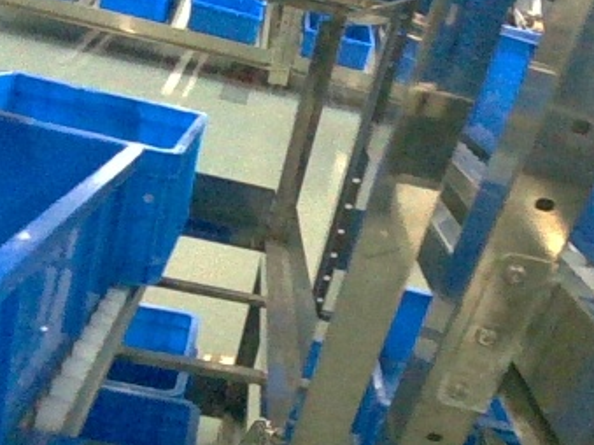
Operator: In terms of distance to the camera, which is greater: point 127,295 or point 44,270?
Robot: Point 127,295.
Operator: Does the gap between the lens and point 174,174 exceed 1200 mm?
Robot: No.
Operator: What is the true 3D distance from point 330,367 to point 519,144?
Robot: 185 mm.
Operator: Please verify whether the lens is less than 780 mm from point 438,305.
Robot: Yes.
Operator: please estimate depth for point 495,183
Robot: 453 mm.
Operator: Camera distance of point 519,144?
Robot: 430 mm.
